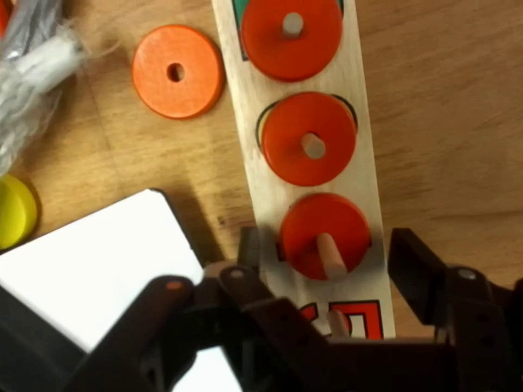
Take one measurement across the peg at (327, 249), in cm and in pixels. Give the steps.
Actual span ≈ 1.7 cm
Endpoints: (321, 233), (338, 277)
Apparent span = √((338 − 321)² + (277 − 233)²) = 47 px
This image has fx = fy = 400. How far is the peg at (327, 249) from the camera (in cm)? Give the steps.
Depth = focal length × actual span ÷ apparent span = 400 × 1.7 ÷ 47 = 14.5 cm
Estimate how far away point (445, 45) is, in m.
0.165
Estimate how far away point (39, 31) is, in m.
0.148
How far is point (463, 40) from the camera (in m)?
0.164
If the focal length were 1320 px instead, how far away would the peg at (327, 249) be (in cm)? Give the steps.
Depth = focal length × actual span ÷ apparent span = 1320 × 1.7 ÷ 47 = 47.7 cm
